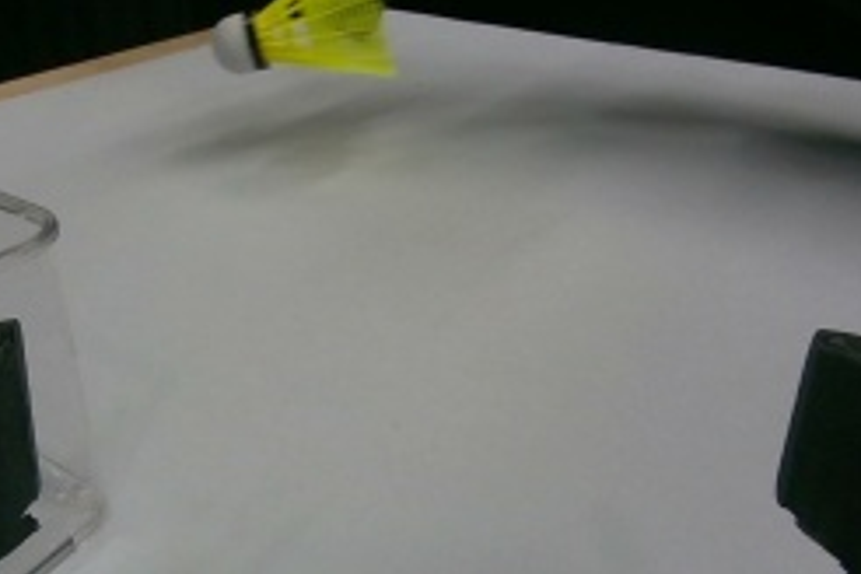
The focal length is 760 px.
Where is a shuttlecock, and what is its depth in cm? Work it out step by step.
Location: (309, 22)
Endpoints: (216, 32), (382, 3)
Apparent size = sqrt((382 - 216)^2 + (32 - 3)^2) = 169 px
True size: about 7.8 cm
Distance = focal length * true size / apparent size = 760 * 7.8 / 169 = 35.1 cm
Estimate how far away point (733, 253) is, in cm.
31.4
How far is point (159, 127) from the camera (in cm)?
42.6
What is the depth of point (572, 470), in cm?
20.6
